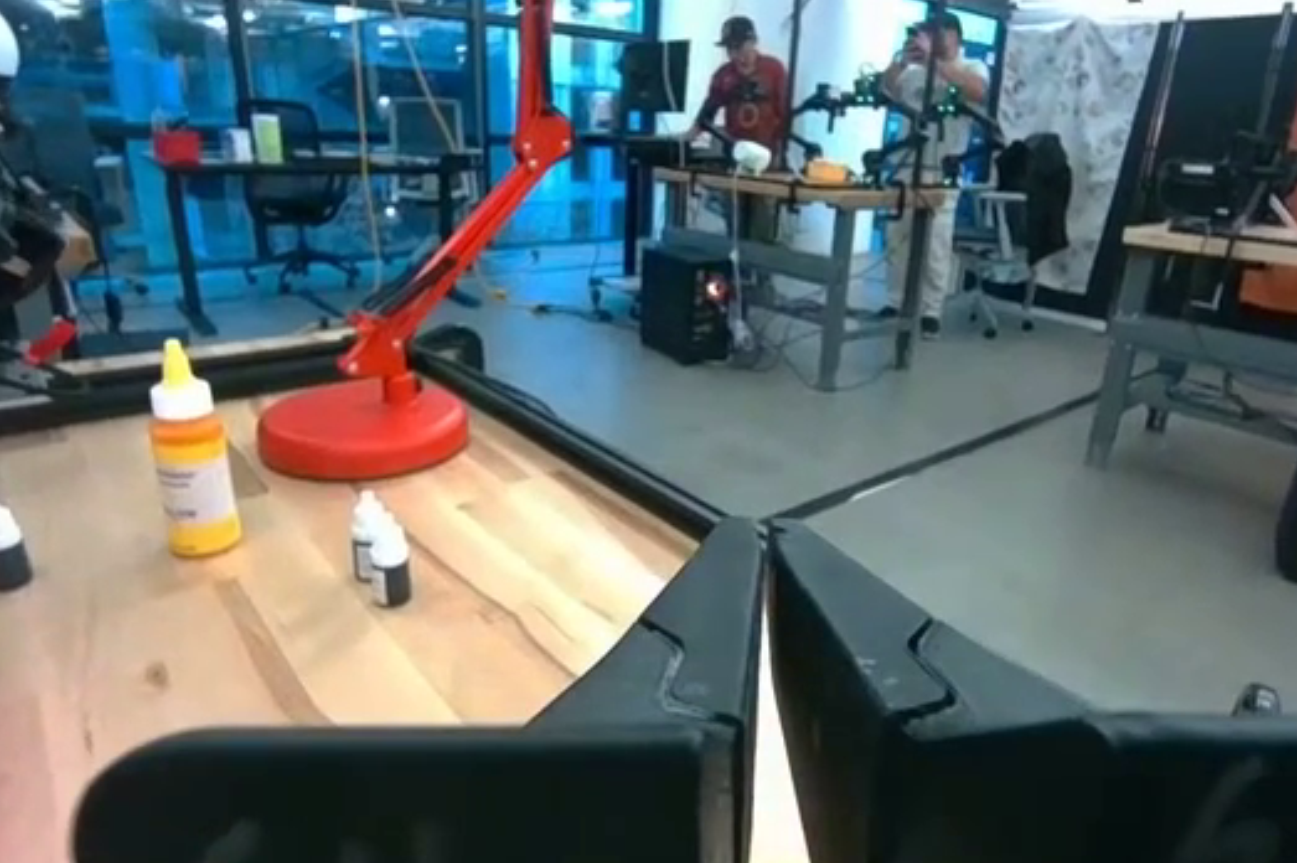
Input: What distance separates the yellow bottle at (189,430) from the camera, in metres? Leave out the unit.
Output: 0.428
Input: The yellow bottle at (189,430), length end to end, in metres? Leave out the unit.
Output: 0.120
